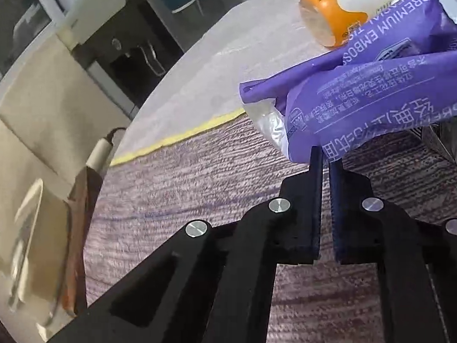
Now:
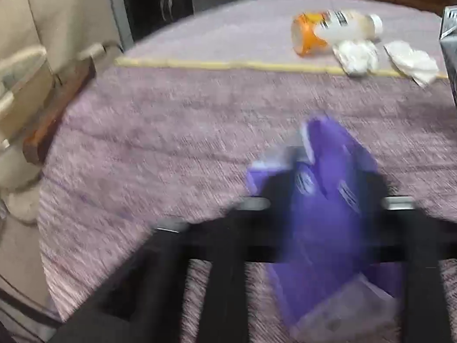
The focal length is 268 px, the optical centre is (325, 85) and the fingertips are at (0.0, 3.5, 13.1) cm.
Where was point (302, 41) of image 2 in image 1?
[328, 27]
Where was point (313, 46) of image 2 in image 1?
[348, 27]
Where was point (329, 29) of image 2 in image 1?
out of view
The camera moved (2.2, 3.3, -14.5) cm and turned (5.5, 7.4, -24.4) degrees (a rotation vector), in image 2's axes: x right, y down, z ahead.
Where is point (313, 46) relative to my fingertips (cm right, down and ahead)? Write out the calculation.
In image 1: (348, 27)
Lens distortion: too large to triangulate
Depth: about 37.3 cm
Right of the camera = (x - centre x) * depth / focal length = (313 - 325) * 37.3 / 268 = -1.7 cm
Down from the camera = (y - centre y) * depth / focal length = (46 - 85) * 37.3 / 268 = -5.4 cm
Offset = (right, down, depth) - fingertips = (-1.7, -5.4, 37.3) - (0.0, 3.5, 13.1) = (-1.7, -8.9, 24.2) cm
Between the fingers? no
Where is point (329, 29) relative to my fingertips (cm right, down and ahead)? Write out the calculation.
In image 1: out of view, so can't triangulate
Depth: about 37.0 cm
Right of the camera = (x - centre x) * depth / focal length = (329 - 325) * 37.0 / 268 = 0.6 cm
Down from the camera = (y - centre y) * depth / focal length = (29 - 85) * 37.0 / 268 = -7.7 cm
Offset = (right, down, depth) - fingertips = (0.6, -7.7, 37.0) - (0.0, 3.5, 13.1) = (0.6, -11.2, 23.9) cm
Between the fingers? no
